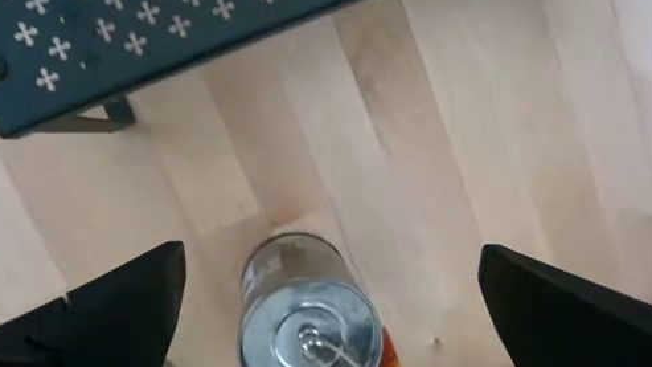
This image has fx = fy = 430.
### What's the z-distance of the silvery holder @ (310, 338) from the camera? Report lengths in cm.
approx. 21.8 cm

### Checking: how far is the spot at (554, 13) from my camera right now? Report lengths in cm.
approx. 30.8 cm

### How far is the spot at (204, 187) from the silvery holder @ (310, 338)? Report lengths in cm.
approx. 12.5 cm

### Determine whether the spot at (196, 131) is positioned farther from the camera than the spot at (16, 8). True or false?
true

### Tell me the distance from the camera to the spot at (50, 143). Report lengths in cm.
approx. 26.4 cm

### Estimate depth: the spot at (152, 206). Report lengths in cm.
approx. 28.0 cm

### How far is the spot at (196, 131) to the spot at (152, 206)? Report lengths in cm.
approx. 5.8 cm

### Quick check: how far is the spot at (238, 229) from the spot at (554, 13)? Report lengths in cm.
approx. 26.5 cm

